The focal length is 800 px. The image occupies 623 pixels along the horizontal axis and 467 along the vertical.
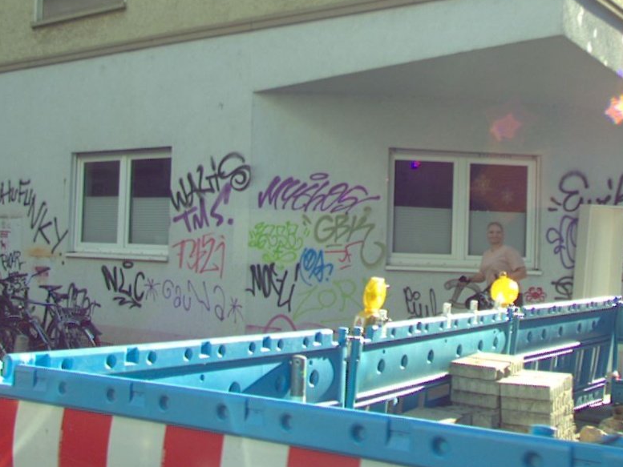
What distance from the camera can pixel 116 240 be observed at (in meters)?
10.3

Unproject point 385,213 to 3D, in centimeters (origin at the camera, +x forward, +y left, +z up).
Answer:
(916, -82, 22)

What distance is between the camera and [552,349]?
6452mm

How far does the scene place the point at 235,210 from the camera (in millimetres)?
9022

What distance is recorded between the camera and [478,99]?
9333mm

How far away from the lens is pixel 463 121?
9.40 metres

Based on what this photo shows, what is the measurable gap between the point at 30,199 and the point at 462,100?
597 cm

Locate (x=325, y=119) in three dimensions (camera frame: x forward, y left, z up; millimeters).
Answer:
(9086, -149, 1257)

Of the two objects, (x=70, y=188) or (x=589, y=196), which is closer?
(x=589, y=196)

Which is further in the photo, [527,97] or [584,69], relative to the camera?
[527,97]

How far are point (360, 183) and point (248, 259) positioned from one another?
1518 mm

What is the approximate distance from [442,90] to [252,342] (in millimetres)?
3453

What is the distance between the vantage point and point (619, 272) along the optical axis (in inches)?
373

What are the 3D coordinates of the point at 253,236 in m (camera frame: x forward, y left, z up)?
(8.90, 0.66, -0.03)

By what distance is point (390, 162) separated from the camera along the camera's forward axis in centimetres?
922

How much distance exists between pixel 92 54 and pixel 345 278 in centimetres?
445

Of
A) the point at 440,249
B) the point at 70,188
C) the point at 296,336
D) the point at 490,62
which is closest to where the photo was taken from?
the point at 490,62

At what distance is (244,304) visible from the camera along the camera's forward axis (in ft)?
29.3

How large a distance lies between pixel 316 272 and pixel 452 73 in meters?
2.57

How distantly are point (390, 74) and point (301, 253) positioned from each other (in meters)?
2.15

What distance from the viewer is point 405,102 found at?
9.29 meters

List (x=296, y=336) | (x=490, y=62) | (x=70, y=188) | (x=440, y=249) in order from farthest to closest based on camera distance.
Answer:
1. (x=70, y=188)
2. (x=440, y=249)
3. (x=296, y=336)
4. (x=490, y=62)
